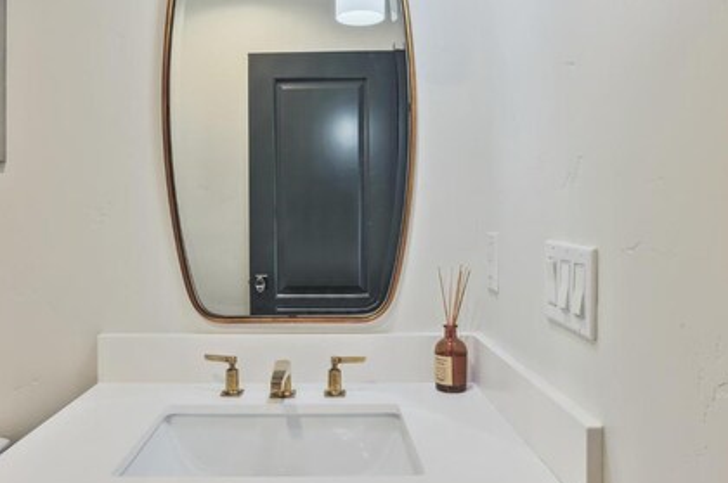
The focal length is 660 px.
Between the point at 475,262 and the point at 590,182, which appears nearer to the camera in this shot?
the point at 590,182

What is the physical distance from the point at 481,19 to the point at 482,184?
0.33 metres

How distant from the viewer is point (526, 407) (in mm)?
1031

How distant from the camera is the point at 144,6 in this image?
136 cm

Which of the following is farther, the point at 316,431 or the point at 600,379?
the point at 316,431

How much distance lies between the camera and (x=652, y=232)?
68 cm

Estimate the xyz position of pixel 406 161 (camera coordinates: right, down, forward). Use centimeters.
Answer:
(9, -17, 140)

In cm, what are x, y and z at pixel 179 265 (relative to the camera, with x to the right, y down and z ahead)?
(-39, 5, 138)

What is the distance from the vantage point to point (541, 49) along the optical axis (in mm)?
1007

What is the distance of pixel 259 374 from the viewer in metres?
1.37

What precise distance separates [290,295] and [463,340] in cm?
37

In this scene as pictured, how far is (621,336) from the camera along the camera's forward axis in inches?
29.6

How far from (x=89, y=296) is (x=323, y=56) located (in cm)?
70

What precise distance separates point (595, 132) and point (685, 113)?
0.20 metres

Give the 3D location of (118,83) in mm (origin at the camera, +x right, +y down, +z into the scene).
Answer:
(-515, -331, 1357)

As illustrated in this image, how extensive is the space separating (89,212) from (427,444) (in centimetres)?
83

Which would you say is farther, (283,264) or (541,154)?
(283,264)

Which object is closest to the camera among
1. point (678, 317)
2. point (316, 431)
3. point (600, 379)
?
point (678, 317)

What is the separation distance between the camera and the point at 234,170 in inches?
53.9

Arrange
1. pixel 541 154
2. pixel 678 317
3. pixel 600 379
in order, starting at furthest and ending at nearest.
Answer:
pixel 541 154
pixel 600 379
pixel 678 317

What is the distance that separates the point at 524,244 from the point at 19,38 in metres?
1.09

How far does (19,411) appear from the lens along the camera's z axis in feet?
4.47

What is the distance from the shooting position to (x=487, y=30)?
1.30 meters
